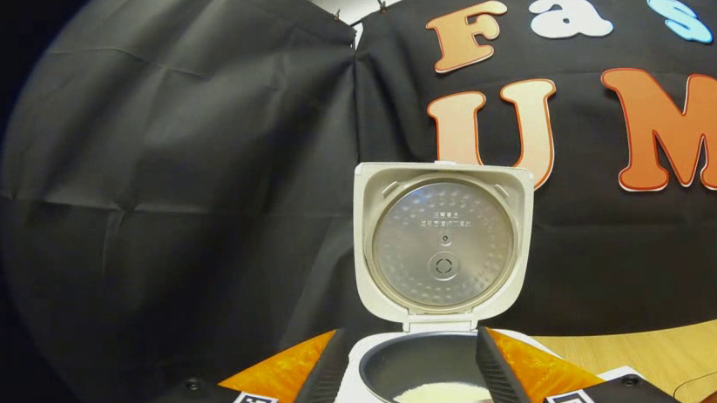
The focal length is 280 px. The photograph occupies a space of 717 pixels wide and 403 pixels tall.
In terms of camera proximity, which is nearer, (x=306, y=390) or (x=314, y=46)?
(x=306, y=390)

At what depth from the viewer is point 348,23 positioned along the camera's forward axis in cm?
122.5

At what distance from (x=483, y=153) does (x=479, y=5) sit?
0.658 metres

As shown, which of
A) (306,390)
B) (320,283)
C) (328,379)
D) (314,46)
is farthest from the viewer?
(314,46)

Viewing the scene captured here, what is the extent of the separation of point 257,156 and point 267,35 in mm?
526

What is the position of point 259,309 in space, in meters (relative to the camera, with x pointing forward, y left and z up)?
(0.613, 0.256, -0.294)

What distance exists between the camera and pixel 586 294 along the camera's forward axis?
42.8cm

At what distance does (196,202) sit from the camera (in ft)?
1.807

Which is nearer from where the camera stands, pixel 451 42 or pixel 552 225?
pixel 552 225

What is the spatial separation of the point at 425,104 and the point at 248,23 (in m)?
0.695

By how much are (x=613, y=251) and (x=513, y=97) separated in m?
0.466

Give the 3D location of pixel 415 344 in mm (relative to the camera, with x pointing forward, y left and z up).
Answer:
(338, -72, -228)

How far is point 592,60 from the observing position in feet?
1.293

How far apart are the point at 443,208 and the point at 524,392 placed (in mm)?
300

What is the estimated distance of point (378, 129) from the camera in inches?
36.23

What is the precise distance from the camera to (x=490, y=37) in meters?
0.623

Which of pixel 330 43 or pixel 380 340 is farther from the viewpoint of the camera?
pixel 330 43

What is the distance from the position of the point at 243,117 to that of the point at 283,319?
1.960 feet

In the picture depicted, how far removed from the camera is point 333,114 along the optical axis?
0.913m

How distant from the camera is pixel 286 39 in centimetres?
83.3

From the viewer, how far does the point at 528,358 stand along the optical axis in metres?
0.090

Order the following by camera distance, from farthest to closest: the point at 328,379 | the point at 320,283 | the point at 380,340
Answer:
1. the point at 320,283
2. the point at 380,340
3. the point at 328,379

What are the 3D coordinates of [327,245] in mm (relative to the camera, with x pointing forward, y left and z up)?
(766, 90, -136)
